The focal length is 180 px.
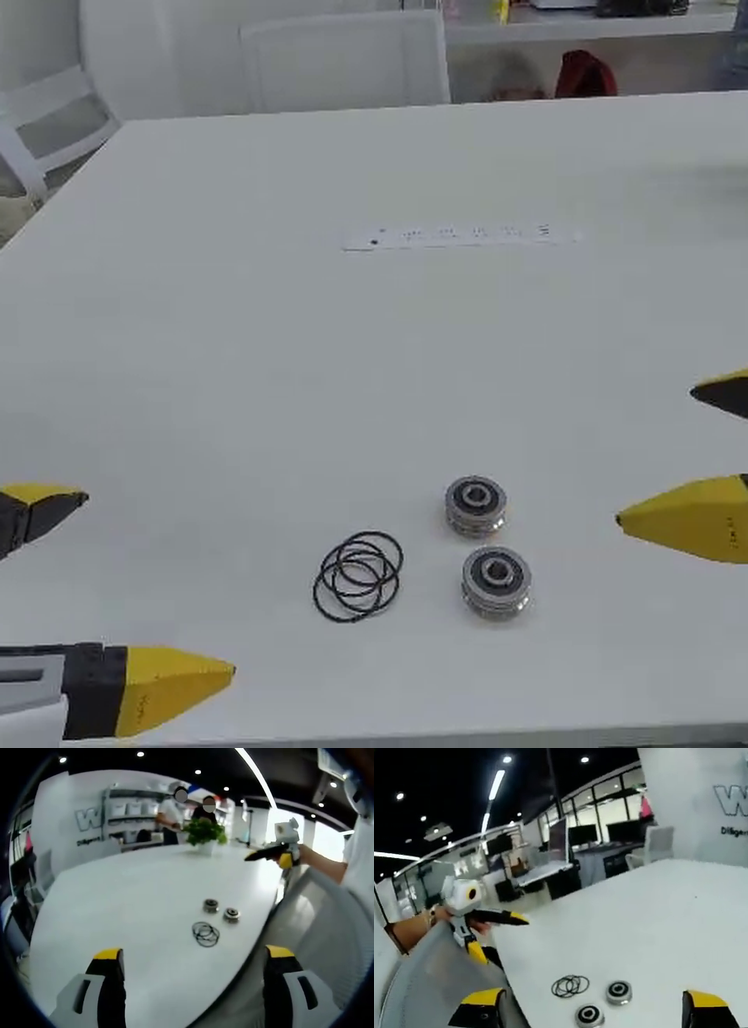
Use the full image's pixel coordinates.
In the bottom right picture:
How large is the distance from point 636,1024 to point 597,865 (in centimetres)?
224.1

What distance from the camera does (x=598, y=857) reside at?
227.6 cm

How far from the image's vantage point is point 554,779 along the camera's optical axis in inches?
22.81

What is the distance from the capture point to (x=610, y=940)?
39.3 cm

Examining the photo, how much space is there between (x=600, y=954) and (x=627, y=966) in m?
0.073

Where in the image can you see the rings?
[571, 985]

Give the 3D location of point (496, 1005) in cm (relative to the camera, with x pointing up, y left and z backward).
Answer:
(-6.3, 3.9, -7.8)

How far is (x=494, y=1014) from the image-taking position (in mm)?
71

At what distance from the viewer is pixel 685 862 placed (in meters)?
0.903

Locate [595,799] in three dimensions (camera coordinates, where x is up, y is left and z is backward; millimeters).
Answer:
(2181, -739, -3922)

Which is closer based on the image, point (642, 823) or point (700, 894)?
point (700, 894)

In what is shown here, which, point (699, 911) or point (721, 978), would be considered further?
point (699, 911)

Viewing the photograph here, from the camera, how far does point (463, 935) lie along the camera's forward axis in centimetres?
30.4

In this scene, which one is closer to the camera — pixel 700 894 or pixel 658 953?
pixel 658 953

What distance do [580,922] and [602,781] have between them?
395.2 cm

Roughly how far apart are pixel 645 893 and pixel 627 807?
330.9 cm

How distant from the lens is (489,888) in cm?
391.6

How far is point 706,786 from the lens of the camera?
1.437 m
